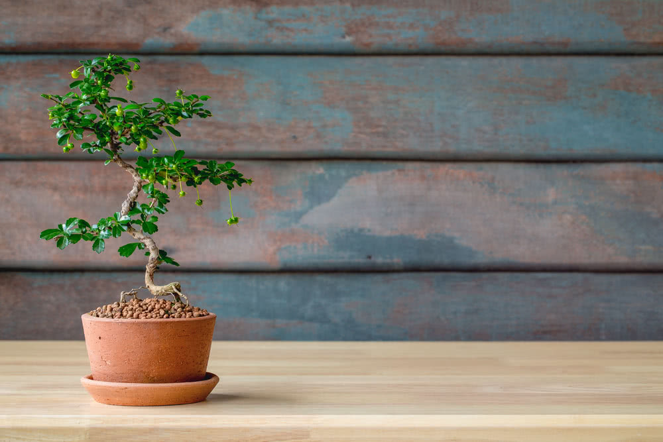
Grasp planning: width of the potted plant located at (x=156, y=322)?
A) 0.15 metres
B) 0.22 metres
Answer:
B)
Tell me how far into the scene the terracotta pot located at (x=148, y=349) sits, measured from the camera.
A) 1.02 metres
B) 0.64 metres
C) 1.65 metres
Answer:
A)
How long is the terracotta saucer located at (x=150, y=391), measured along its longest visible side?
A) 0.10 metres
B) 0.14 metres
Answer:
B)
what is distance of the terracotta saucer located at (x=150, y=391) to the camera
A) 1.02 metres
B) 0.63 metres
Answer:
A)
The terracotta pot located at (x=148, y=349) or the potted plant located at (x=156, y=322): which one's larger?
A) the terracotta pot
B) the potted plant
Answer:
B)
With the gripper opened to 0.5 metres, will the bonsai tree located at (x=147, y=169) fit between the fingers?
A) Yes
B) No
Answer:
A)
